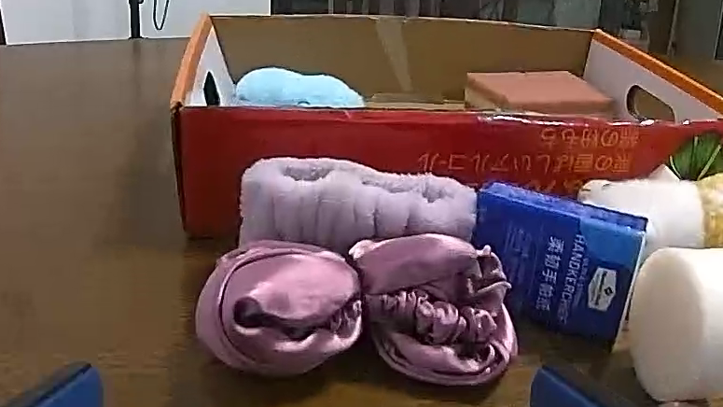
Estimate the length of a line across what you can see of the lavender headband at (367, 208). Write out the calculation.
Physical size ≈ 9.8 cm
Endpoints: (240, 196), (475, 219)
Apparent size = √((475 − 240)² + (219 − 196)²) = 236 px
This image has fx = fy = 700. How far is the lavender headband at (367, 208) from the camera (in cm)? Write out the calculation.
Depth = focal length × physical size ÷ apparent size = 700 × 9.8 ÷ 236 = 29.1 cm
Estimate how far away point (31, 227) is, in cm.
35.2
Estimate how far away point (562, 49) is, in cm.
54.9
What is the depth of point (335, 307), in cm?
24.1
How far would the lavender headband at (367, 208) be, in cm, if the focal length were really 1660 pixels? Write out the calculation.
Depth = focal length × physical size ÷ apparent size = 1660 × 9.8 ÷ 236 = 68.9 cm
